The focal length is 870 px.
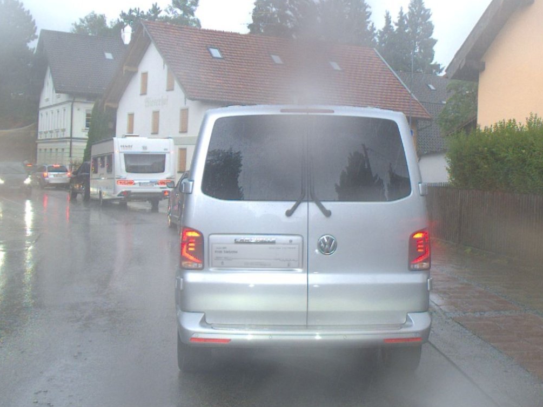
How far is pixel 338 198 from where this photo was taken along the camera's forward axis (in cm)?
589

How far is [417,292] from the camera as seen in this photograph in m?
5.89

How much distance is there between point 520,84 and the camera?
20.6m

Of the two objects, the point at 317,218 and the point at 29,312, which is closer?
the point at 317,218

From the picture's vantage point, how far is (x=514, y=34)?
20.9 meters

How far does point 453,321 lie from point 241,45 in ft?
153

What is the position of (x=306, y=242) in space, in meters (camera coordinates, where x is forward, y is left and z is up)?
(5.91, -0.24, -0.25)

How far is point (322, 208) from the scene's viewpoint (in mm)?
5895

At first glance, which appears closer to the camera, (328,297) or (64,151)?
(328,297)

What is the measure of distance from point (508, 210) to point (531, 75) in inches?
273

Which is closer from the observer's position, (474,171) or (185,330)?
(185,330)

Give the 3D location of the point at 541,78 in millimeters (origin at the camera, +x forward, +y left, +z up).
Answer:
(19964, -6269, 2765)

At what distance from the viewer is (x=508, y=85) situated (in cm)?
2109

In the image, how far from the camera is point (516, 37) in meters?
20.9

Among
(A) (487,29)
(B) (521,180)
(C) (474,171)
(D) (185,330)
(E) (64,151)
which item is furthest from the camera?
(E) (64,151)

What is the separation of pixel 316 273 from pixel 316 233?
0.25 m

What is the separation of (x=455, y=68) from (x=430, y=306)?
1695 cm

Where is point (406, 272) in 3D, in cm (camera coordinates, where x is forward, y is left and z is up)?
(596, -92, -45)

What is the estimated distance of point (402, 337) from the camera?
230 inches

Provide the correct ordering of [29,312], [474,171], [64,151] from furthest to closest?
[64,151] > [474,171] > [29,312]

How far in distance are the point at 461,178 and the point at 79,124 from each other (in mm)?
56205

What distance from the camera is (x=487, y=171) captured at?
15.4 m

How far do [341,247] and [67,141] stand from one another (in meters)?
65.4
